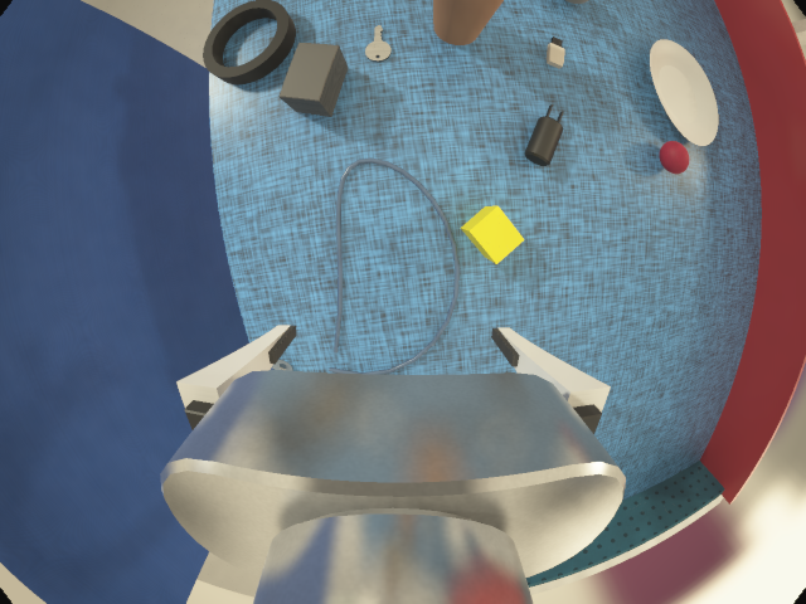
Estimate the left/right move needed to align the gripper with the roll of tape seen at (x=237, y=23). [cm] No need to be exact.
17 centimetres to the left
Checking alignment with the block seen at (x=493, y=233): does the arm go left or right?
Right
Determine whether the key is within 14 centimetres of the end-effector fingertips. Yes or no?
No
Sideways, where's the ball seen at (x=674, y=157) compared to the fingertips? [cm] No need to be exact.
31 centimetres to the right
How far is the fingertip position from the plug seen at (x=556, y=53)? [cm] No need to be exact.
Approx. 32 centimetres
